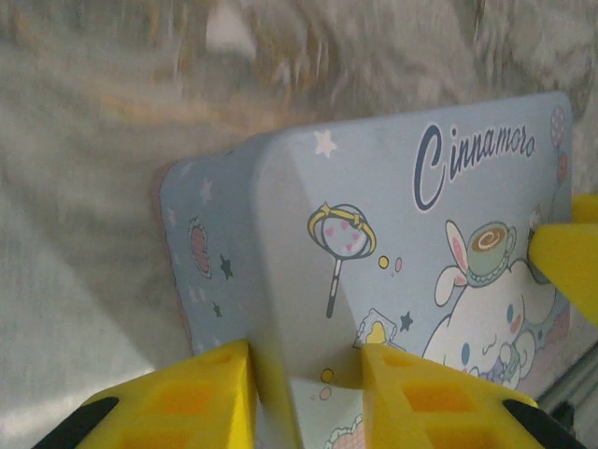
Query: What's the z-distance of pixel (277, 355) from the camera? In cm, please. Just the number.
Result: 7.9
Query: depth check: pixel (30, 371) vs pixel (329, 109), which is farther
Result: pixel (329, 109)
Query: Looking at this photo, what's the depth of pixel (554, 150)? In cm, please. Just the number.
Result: 15.3
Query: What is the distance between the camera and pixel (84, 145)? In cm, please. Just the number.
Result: 11.4
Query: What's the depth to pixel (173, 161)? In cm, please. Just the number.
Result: 13.1
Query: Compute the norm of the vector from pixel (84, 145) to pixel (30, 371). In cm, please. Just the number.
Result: 7.1
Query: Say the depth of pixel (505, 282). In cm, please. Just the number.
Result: 13.9
